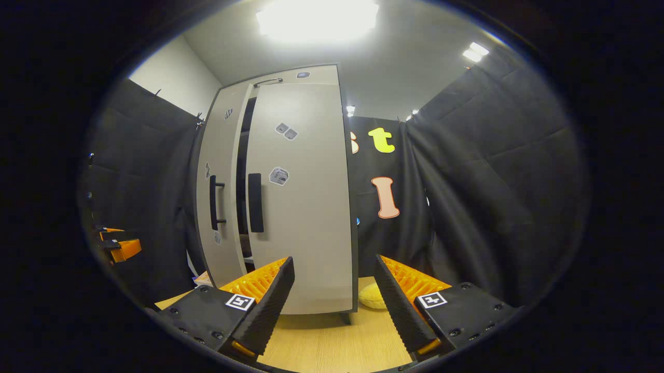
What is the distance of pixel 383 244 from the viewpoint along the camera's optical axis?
105.5 cm

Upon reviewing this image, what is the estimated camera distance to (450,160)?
0.816 m

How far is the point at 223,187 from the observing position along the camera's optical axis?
0.386 metres

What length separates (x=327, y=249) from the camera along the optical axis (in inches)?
15.29

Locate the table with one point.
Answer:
[332,347]

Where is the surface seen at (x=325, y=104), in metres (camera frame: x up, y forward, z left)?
(0.284, 0.423, 0.022)

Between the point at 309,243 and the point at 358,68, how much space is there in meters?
2.140

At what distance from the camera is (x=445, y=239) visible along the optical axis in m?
0.809

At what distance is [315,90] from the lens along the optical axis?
16.84 inches

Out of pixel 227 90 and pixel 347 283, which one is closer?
pixel 347 283

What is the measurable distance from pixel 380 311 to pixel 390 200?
856 millimetres

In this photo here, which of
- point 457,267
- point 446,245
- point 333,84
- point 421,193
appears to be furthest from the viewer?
point 421,193

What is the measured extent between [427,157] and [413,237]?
2.194ft

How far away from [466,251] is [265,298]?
947 millimetres

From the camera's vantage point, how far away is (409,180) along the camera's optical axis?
3.827ft

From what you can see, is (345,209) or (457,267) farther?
(457,267)

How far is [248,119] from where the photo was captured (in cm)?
42.5

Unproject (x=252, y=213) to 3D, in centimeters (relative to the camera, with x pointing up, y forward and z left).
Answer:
(-6.1, 35.4, 18.9)
